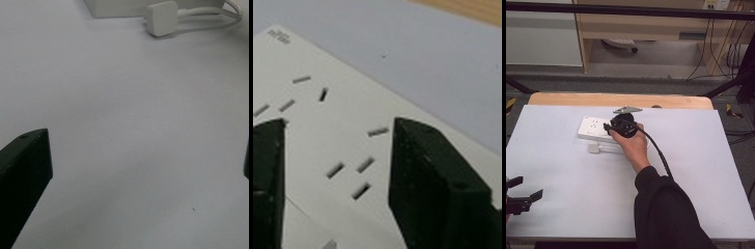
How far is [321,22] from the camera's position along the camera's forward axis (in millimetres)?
251

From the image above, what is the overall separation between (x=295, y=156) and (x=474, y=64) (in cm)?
11.0

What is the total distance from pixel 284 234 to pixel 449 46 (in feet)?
0.46

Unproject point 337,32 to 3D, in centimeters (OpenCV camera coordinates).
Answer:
(-2.3, -5.2, 24.5)

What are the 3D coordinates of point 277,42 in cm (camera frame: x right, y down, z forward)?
(-4.8, -3.9, 20.3)

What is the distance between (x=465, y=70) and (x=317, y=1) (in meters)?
0.10

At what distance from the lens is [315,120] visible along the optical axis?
0.560 ft

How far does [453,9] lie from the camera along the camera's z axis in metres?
0.29

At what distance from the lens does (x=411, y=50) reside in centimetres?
23.4

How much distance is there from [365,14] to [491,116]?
97 mm

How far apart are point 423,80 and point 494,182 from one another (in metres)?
0.08

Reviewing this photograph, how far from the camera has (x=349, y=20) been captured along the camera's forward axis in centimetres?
25.2

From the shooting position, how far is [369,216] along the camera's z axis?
14.4cm

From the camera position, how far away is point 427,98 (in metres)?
0.21

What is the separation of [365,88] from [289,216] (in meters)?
0.07

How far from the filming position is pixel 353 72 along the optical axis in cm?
18.8

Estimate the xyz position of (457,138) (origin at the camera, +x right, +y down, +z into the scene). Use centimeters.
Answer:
(2.8, 0.5, 16.4)

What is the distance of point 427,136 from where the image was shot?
96 millimetres
